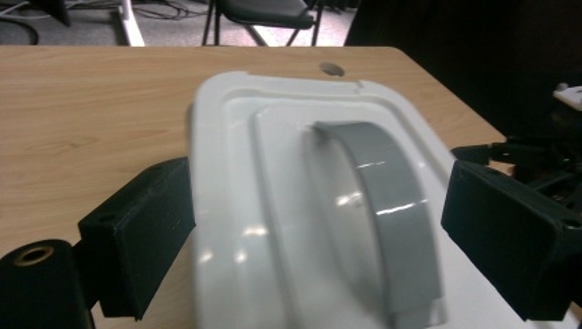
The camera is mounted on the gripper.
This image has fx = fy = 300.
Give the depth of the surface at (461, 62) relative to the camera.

124.2 cm

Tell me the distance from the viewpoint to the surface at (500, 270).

7.5 cm

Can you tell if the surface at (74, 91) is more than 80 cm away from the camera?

Nope

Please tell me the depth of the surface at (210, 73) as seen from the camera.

46.0 cm

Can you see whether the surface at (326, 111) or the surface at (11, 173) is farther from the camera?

The surface at (11, 173)

